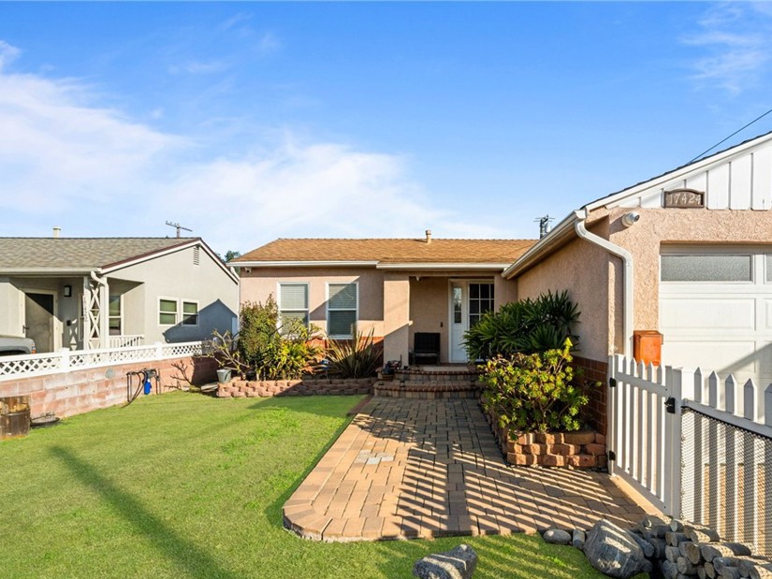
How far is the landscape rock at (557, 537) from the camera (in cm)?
369.7
